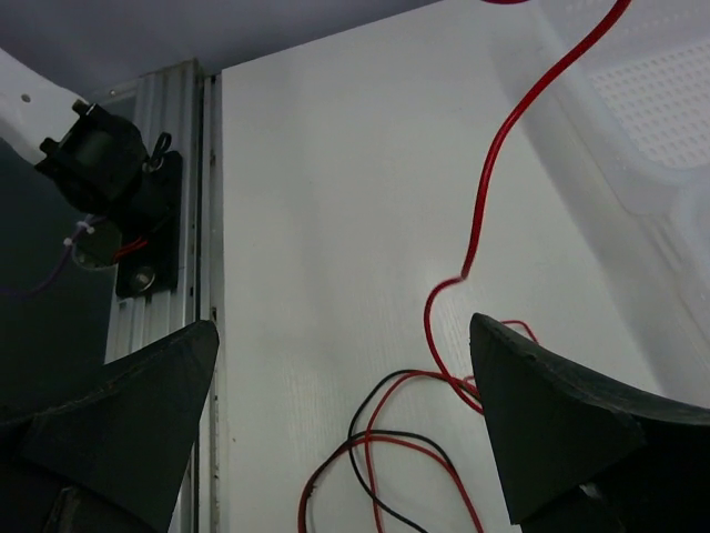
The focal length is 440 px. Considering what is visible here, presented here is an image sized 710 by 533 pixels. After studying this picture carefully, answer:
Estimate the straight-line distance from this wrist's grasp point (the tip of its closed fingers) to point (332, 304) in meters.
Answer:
0.271

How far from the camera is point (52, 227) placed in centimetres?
55.2

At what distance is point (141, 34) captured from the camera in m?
0.610

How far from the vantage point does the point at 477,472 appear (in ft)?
1.075

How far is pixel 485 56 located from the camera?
20.73 inches

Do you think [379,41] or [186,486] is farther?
[379,41]

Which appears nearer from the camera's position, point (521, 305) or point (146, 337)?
point (521, 305)

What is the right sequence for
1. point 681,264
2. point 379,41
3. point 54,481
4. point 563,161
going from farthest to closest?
point 379,41 > point 563,161 > point 681,264 > point 54,481

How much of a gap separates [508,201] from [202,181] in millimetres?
356

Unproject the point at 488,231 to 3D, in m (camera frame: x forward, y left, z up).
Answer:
(0.418, -0.126, 0.036)

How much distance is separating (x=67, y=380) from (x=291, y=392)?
245 millimetres

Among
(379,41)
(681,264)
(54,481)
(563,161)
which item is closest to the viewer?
(54,481)

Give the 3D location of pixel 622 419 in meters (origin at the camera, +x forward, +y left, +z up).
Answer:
(0.064, -0.039, -0.022)

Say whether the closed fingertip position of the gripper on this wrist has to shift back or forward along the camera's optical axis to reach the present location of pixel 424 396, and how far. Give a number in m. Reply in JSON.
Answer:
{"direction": "forward", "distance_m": 0.213}

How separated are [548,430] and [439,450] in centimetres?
27.4

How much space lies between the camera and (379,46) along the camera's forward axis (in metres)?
0.578

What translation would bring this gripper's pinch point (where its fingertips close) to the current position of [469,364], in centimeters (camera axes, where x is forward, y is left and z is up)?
(21.7, -9.9, -6.0)

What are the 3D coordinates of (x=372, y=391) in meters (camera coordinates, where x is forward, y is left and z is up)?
(0.373, -0.013, -0.104)

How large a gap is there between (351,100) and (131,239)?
30.8cm

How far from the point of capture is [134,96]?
645 millimetres

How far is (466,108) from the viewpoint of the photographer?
495 mm

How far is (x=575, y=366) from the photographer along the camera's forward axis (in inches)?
3.80

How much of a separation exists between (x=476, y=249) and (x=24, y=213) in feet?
1.896

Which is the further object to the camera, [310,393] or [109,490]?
[310,393]

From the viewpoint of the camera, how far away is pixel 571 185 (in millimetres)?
421

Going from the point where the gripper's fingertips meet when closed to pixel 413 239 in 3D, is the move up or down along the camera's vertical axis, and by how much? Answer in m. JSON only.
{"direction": "up", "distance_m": 0.049}

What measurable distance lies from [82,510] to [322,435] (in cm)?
30.5
